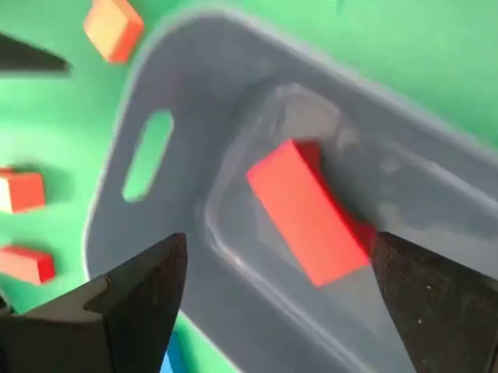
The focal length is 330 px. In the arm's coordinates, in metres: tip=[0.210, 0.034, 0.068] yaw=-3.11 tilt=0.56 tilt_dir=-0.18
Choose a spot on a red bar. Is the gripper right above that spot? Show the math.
Red bar: at (311, 212)
Spot straight below the gripper: (318, 211)
Gap right in the picture ~ -0.003 m
Gap up in the picture ~ -0.001 m
Picture right, in the arm's axes = (cos(yaw), sin(yaw)) = (cos(-3.11), sin(-3.11)) = (-1.000, -0.032)
Picture up, in the arm's axes = (-sin(yaw), cos(yaw)) = (0.032, -1.000)
Move = gap right * picture right + gap up * picture up = -0.003 * (-1.000, -0.032) + (-0.001) * (0.032, -1.000) = (0.003, 0.001) m
New position = tip + move = (0.210, 0.034) + (0.003, 0.001) = (0.213, 0.035) m
Distance to move = sqrt(0.003**2 + 0.001**2) = 0.003 m
Lined up (within 0.02 m)? 0.003 < 0.02, so yes
